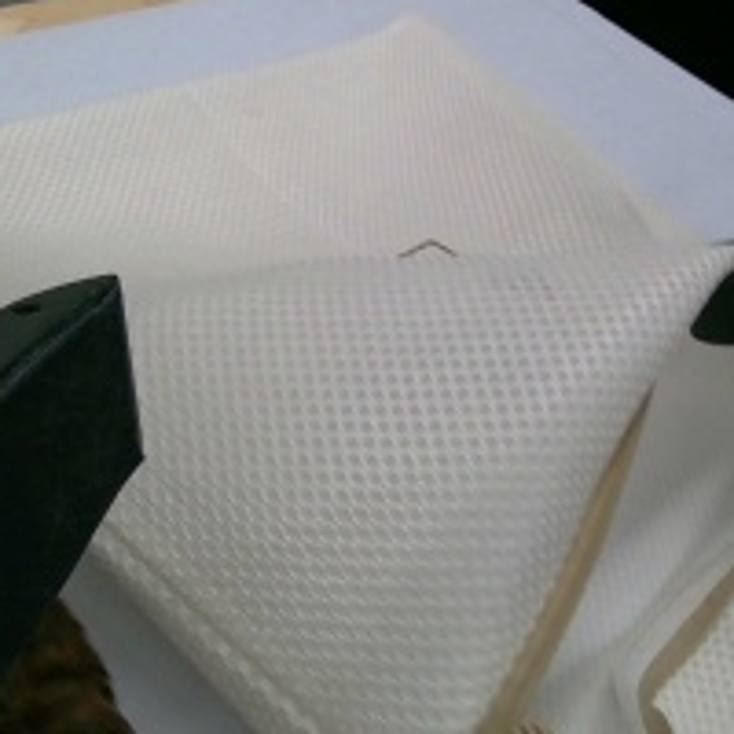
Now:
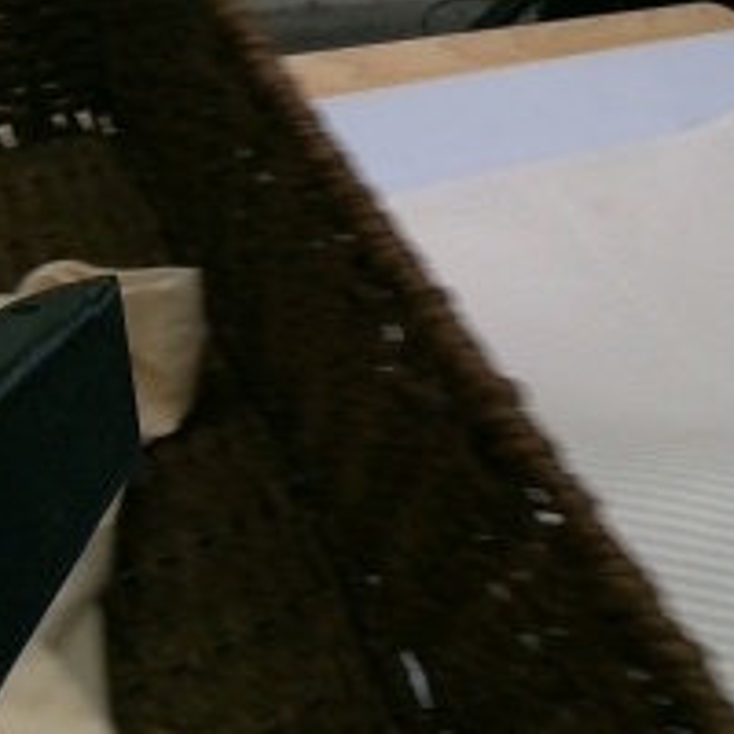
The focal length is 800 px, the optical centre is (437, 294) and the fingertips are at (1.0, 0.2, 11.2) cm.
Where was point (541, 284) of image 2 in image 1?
[180, 183]
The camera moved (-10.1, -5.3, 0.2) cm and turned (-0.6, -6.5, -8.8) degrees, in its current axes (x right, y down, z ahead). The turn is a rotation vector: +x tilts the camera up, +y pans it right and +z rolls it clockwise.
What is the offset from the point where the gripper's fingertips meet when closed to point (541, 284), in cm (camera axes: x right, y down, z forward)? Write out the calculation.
In image 1: (180, 183)
Lens distortion: small
Corrected for the turn = (180, 183) rotated by (0.6, 6.5, 8.8) degrees = (296, 147)
Disparity in x = 296 - 541 = -245 px
Pixels from centre = 296 - 437 = -141 px
Depth = (focal length · move right - pixels from centre · move ahead) / disparity = (800 · (-10.1) - (-141) · 0.2) / (-245) = (-8080 - (-28.2)) / (-245) = -8051.8 / (-245) = 32.9 cm
Right of the camera = (x - centre x) · depth / focal length = (541 - 437) · 32.9 / 800 = 4.3 cm
Down from the camera = (y - centre y) · depth / focal length = (284 - 294) · 32.9 / 800 = -0.4 cm
From the fingertips = (right, down, depth) - fingertips = (4.3, -0.4, 32.9) - (1.0, 0.2, 11.2) = (3.3, -0.6, 21.7) cm
Between the fingers? no
